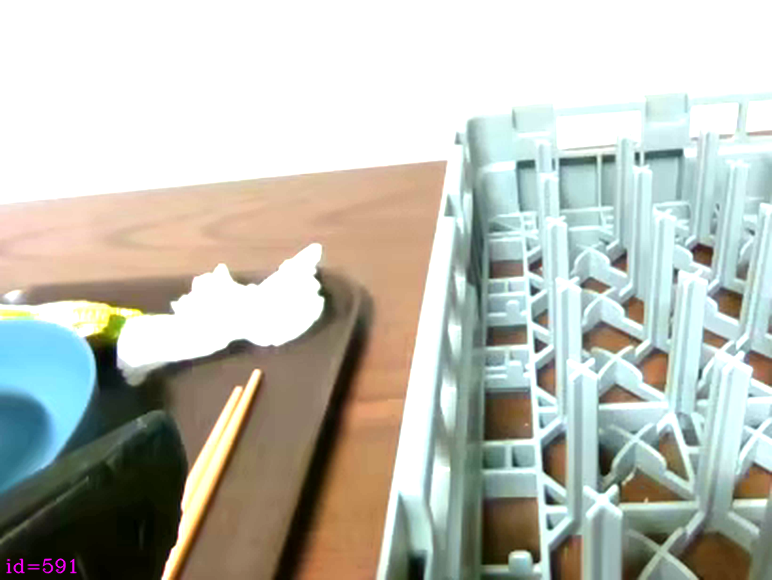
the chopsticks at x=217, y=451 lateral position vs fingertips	13.2 centimeters to the left
